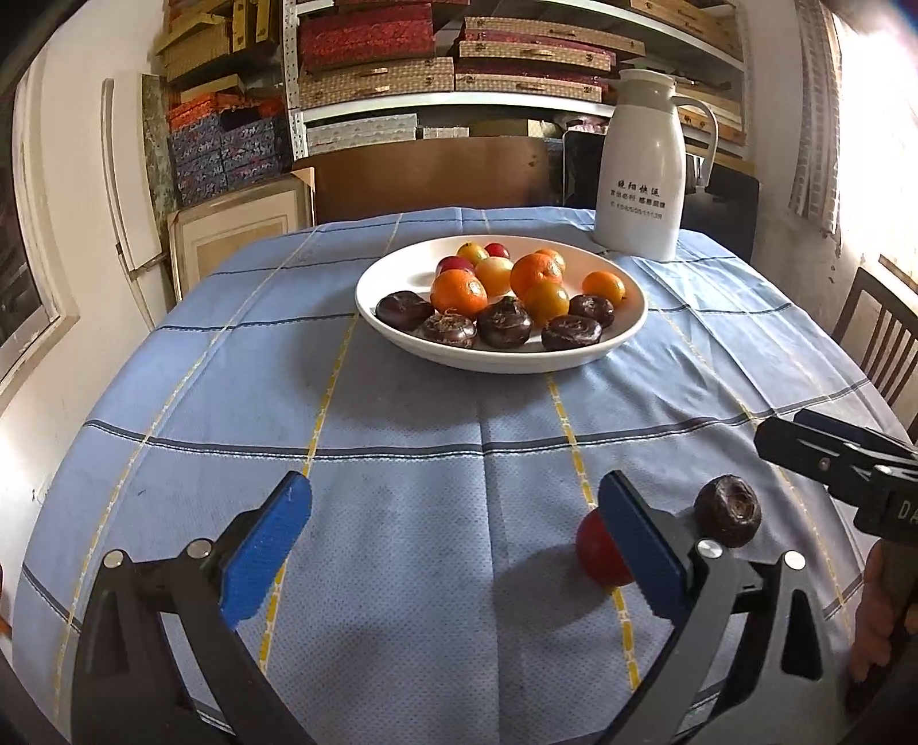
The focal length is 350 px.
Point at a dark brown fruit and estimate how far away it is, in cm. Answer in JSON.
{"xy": [505, 324], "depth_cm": 24.8}
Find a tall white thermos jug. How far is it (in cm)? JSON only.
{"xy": [642, 172], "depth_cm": 37.9}
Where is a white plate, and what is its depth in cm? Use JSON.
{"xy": [409, 267], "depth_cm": 36.5}
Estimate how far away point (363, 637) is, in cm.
11.7
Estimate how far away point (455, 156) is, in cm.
103.8
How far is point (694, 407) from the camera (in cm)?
21.6
